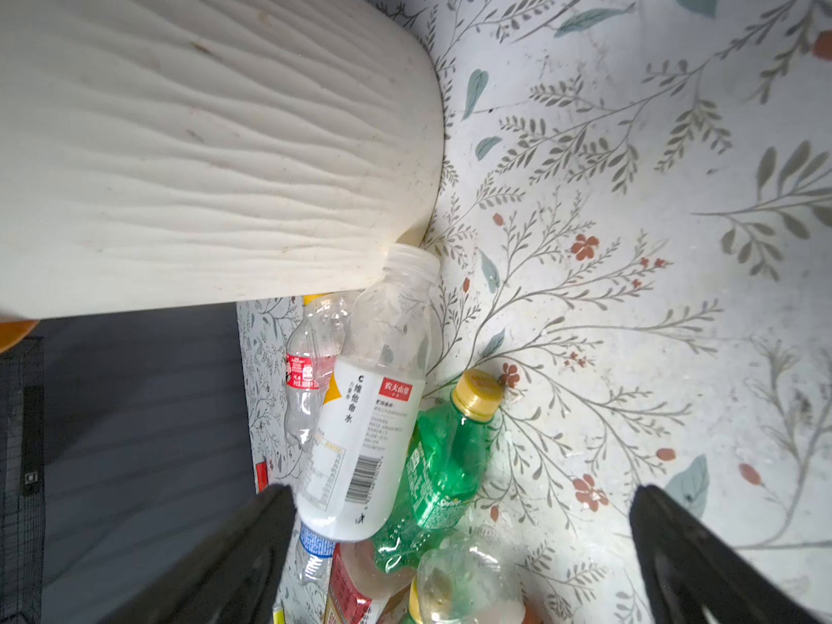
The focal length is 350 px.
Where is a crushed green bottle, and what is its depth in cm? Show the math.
Pixel: (447, 449)
Edges: (404, 566), (480, 371)
Span in the image = sqrt((480 - 404)**2 + (566 - 371)**2) = 209 px
Actual span ~ 14.9 cm
Distance = focal length * actual span / span in the image = 350 * 14.9 / 209 = 25.0 cm
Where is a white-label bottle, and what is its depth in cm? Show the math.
Pixel: (347, 490)
Edges: (330, 381), (418, 406)
Span in the image = sqrt((418 - 330)**2 + (406 - 381)**2) = 91 px
Actual span ~ 6.0 cm
Distance = focal length * actual span / span in the image = 350 * 6.0 / 91 = 23.1 cm
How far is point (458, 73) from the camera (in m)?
0.251
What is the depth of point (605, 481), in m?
0.186
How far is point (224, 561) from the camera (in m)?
0.071
